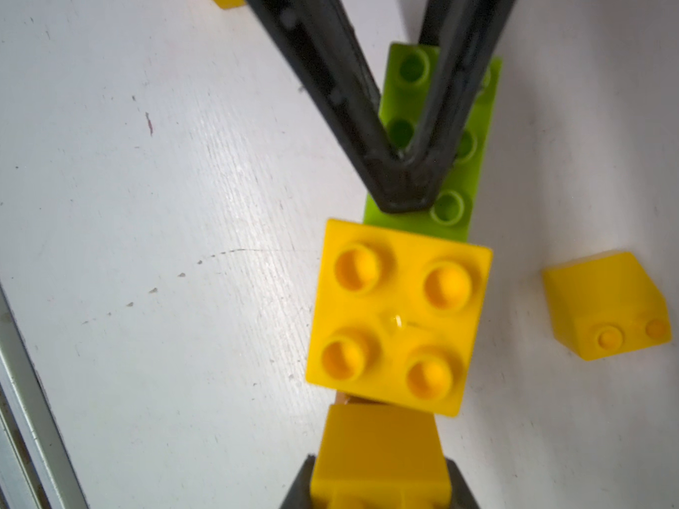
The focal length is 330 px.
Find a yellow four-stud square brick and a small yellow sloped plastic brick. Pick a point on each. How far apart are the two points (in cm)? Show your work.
Yellow four-stud square brick: at (397, 315), depth ~ 7.0 cm
Small yellow sloped plastic brick: at (378, 441), depth ~ 8.4 cm
Offset in the image plane ~ 3.1 cm
Depth offset = 8.4 - 7.0 = 1.4 cm
Total distance = sqrt(offset in the image plane**2 + depth offset**2) = sqrt(3.1**2 + 1.4**2) = 3.4 cm
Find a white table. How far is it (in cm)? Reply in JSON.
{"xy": [157, 249], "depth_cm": 17.3}
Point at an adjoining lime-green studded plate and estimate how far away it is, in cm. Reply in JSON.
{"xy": [471, 162], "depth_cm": 8.4}
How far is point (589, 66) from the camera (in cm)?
14.0
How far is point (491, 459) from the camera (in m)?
0.167
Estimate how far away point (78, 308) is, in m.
0.183
